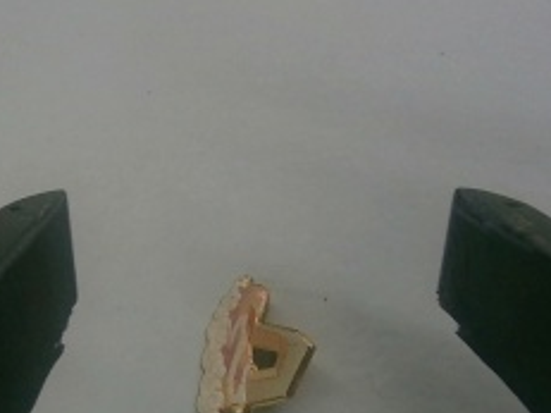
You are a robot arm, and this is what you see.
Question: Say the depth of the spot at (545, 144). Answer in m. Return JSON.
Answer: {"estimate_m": 0.152}

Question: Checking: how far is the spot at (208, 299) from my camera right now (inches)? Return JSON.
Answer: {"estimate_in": 5.6}

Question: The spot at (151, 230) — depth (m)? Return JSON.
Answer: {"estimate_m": 0.156}

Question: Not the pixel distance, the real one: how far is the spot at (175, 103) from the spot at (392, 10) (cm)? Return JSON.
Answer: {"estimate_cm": 8.2}

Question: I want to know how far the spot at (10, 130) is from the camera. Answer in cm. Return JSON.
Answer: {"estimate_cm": 18.5}

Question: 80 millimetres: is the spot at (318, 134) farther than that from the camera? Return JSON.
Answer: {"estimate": true}

